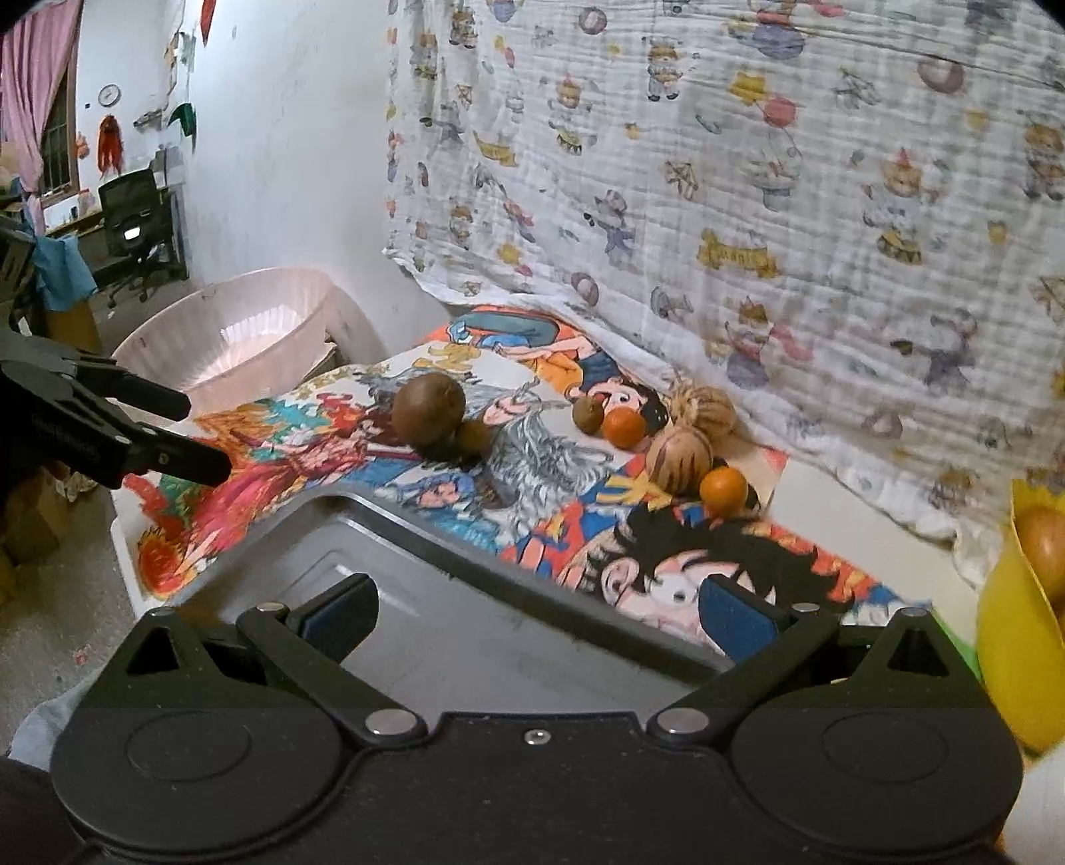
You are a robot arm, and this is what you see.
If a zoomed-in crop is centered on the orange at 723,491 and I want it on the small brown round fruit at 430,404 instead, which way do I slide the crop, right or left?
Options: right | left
left

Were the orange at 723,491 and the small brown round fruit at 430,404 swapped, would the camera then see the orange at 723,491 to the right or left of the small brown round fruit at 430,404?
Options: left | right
left

